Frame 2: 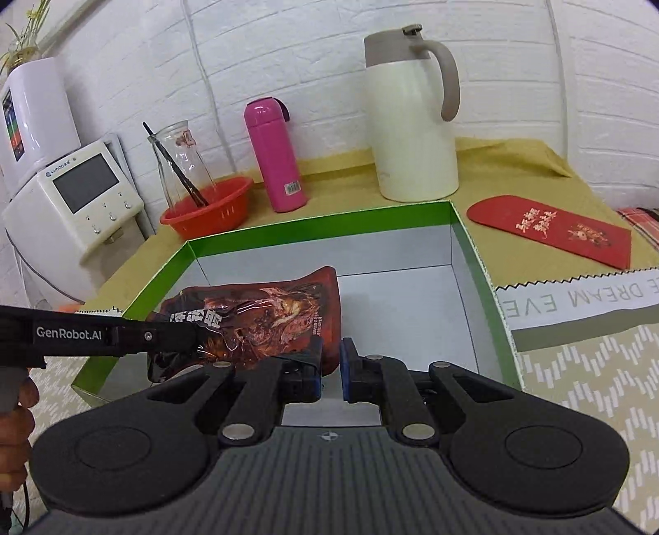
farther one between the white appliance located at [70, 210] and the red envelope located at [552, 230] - The white appliance.
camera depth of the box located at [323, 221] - 28.8 cm.
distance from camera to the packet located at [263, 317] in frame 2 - 18.1 cm.
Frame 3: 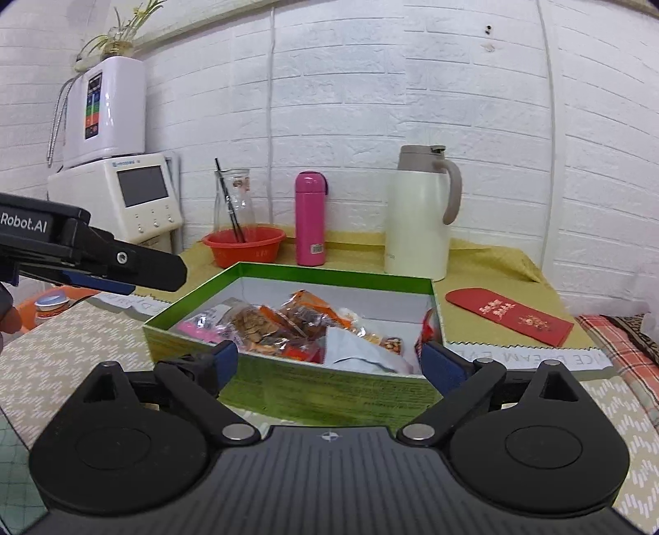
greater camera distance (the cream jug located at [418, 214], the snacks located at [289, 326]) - The cream jug.
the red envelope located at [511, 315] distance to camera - 43.0 cm.
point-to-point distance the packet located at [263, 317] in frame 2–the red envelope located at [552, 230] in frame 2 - 33.2 cm.
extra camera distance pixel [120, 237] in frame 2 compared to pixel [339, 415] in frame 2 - 44.0 cm.
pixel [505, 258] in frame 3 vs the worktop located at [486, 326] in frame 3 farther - Pixel [505, 258] in frame 3.
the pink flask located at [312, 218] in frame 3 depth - 64.9 cm.
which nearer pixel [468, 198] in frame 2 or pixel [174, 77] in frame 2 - Pixel [468, 198] in frame 2.
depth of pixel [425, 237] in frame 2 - 27.9 cm.
